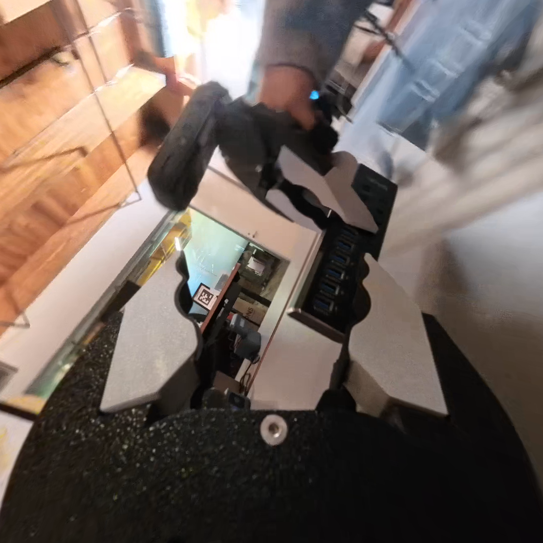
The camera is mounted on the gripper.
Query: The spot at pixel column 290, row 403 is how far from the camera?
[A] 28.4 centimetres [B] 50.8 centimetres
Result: [A] 28.4 centimetres
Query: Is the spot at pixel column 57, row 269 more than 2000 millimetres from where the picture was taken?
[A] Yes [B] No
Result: [A] Yes
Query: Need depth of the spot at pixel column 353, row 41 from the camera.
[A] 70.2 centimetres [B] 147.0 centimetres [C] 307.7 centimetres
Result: [B] 147.0 centimetres
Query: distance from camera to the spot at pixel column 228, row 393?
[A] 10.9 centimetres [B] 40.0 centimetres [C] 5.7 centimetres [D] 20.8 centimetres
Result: [B] 40.0 centimetres
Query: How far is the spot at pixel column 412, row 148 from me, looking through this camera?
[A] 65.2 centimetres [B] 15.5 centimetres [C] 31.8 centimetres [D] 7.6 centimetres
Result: [C] 31.8 centimetres
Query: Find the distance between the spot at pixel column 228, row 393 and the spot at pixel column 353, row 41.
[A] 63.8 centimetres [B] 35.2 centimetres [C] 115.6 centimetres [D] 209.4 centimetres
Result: [D] 209.4 centimetres
